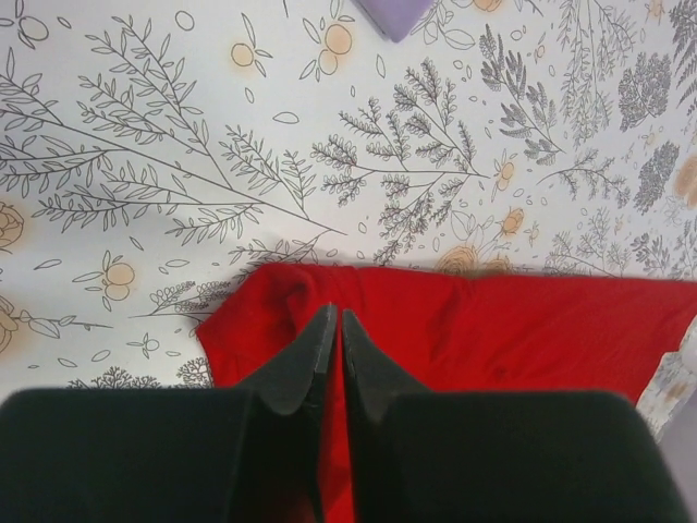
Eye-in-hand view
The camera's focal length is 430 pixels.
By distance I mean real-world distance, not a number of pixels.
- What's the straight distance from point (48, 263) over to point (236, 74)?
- 9.9 centimetres.
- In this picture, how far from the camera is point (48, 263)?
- 15.4 centimetres.
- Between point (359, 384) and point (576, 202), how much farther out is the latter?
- 23.1 centimetres.
